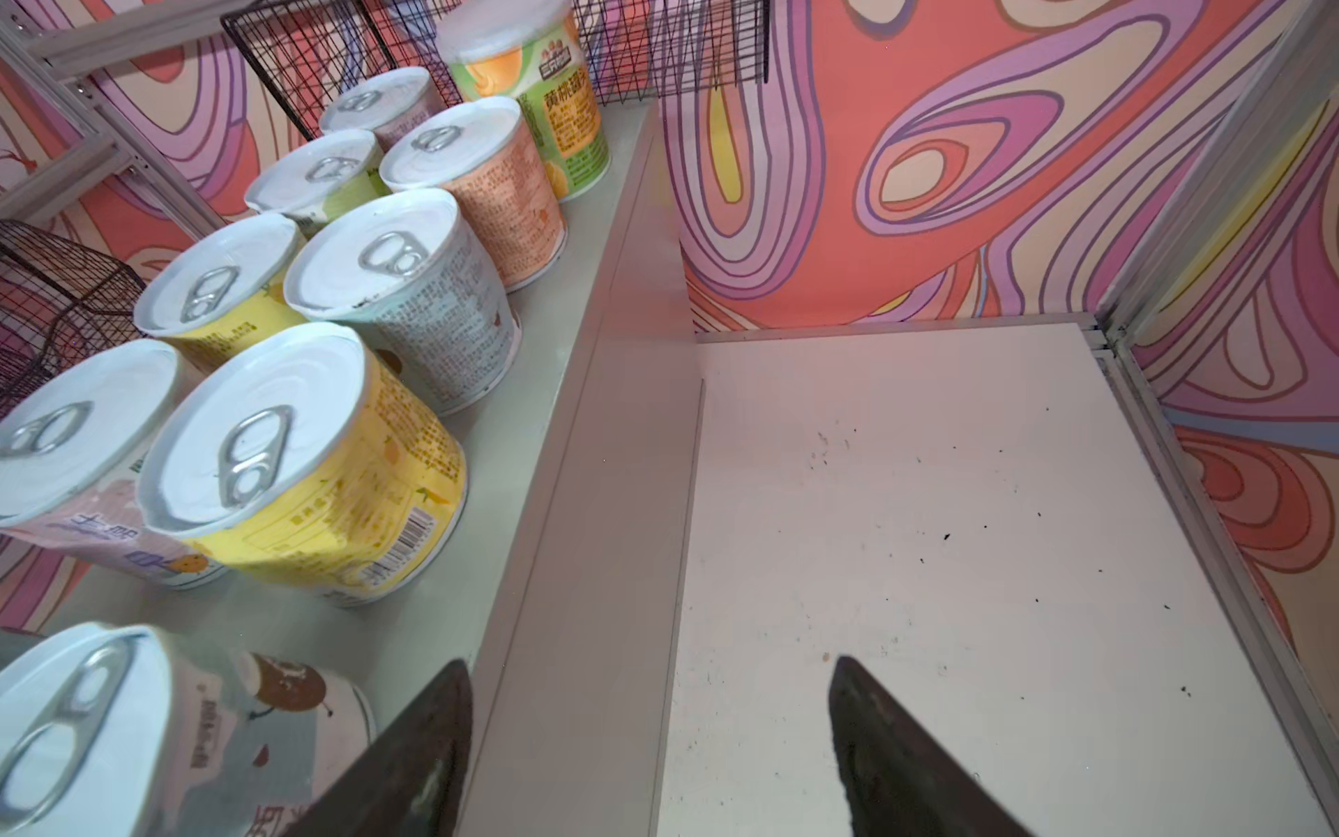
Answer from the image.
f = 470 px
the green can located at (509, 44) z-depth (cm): 23.3
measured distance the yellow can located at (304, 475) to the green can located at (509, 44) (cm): 21.6
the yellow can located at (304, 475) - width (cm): 9.5
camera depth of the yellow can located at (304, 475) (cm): 13.0
